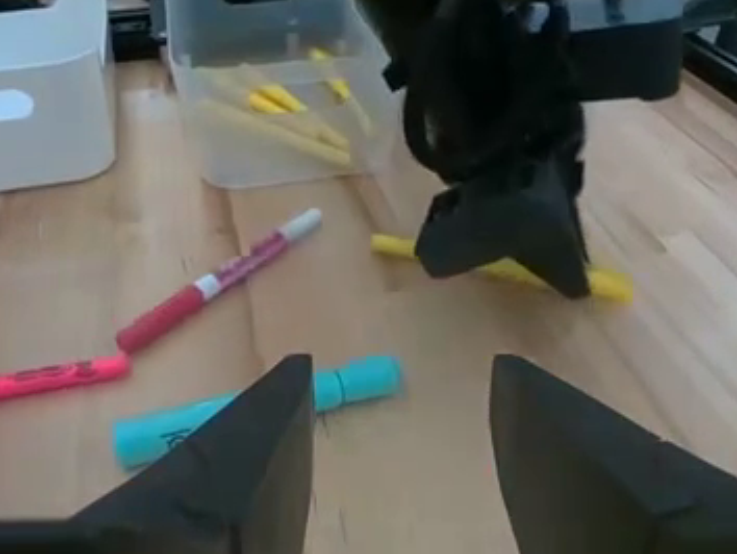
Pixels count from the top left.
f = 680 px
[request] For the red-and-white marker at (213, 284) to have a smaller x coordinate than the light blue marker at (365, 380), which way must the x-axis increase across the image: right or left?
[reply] Right.
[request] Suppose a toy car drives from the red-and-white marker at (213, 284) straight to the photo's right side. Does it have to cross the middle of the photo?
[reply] Yes.
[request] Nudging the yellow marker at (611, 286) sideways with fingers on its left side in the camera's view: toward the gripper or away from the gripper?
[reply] Away from the gripper.
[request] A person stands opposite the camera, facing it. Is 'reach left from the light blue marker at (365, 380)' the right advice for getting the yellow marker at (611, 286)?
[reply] Yes.
